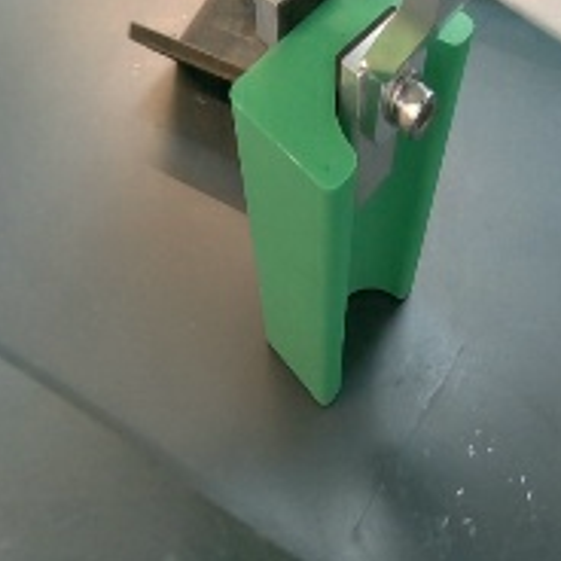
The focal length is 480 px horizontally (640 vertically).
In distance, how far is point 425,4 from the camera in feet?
0.338

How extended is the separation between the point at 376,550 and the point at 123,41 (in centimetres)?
24.1

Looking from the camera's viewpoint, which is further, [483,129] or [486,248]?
[483,129]

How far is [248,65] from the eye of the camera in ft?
0.831

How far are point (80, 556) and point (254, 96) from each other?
10.8cm

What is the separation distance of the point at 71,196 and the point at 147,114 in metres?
0.050

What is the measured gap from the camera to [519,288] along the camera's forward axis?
0.203 meters

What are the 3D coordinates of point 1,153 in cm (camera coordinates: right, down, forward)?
(-14.3, -4.9, 24.9)

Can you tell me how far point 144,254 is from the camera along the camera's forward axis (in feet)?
0.725

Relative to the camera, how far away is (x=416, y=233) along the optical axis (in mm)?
181

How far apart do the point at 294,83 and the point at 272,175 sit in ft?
0.061

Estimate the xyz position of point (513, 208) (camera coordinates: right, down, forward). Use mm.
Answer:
(111, -26, 218)

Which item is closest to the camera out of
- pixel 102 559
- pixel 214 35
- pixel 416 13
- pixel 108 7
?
pixel 416 13

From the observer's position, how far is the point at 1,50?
0.915 ft

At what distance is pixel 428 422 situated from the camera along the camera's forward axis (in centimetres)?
18.5

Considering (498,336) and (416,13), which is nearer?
(416,13)

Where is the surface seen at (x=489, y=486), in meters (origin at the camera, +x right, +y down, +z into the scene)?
(0.077, 0.057, 0.174)

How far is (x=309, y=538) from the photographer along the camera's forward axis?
0.566 ft

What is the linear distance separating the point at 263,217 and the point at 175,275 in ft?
0.282

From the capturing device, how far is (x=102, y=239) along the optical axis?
22.5 cm

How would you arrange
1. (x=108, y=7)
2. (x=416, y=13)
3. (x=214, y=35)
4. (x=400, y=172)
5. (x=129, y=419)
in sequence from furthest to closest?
(x=108, y=7)
(x=214, y=35)
(x=129, y=419)
(x=400, y=172)
(x=416, y=13)

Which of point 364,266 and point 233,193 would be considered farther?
point 233,193

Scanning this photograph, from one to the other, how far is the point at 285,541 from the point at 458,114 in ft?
0.579
